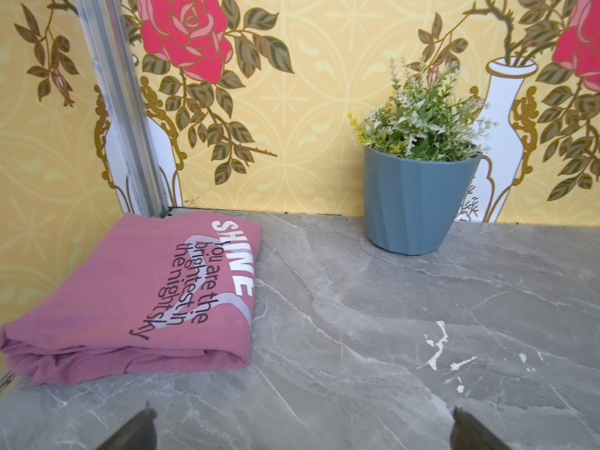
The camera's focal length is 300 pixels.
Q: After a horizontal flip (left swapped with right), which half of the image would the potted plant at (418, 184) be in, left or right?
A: left
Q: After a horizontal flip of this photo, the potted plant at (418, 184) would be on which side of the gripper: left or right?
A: left
